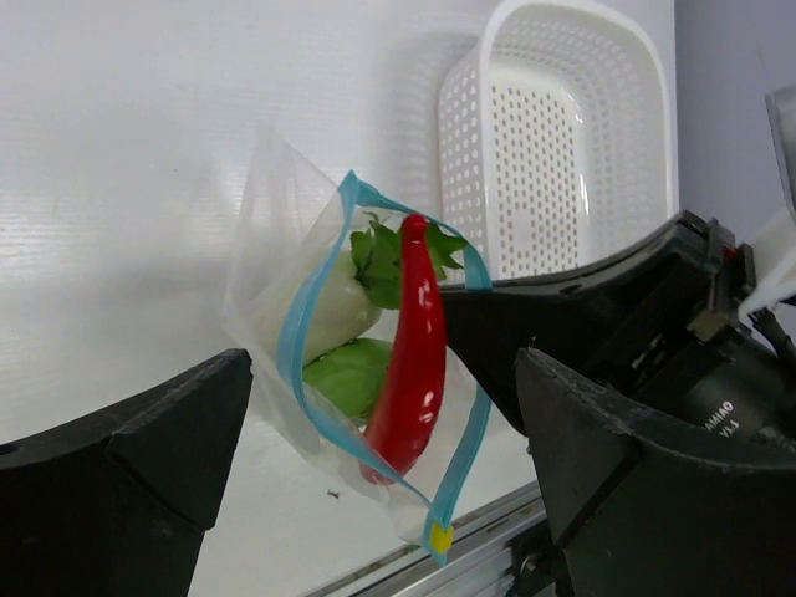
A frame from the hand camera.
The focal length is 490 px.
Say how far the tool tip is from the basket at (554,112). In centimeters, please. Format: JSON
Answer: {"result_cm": 42.8}
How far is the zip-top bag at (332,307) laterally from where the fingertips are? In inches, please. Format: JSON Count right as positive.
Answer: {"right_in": -1.0}
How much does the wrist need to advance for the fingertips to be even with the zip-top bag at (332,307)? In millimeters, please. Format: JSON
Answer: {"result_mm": 64}
